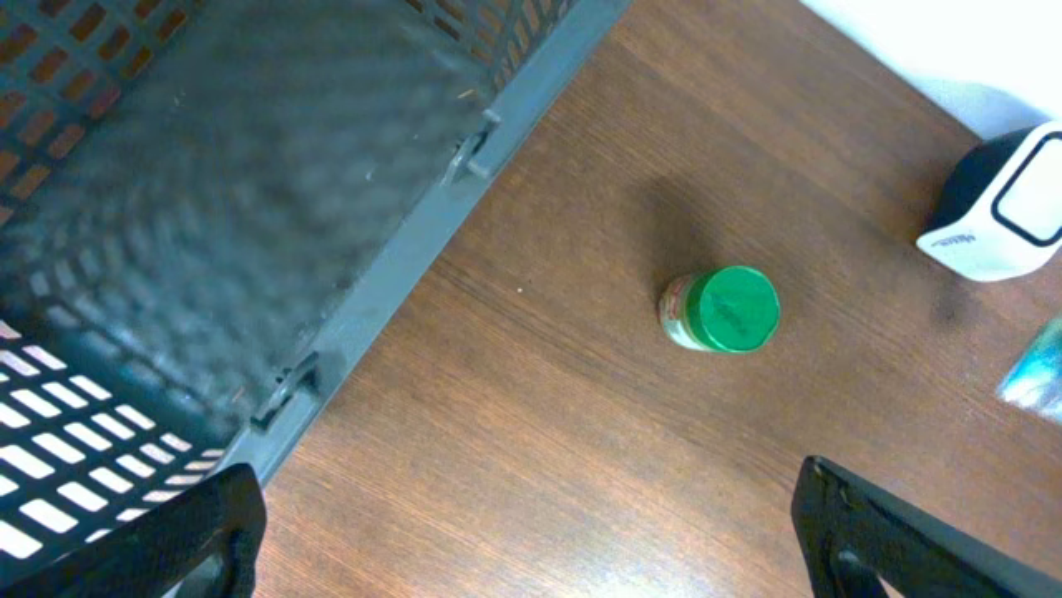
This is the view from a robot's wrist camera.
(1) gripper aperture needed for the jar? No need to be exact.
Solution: 60 mm
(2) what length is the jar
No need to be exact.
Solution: 95 mm
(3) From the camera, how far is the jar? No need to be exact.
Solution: 406 mm
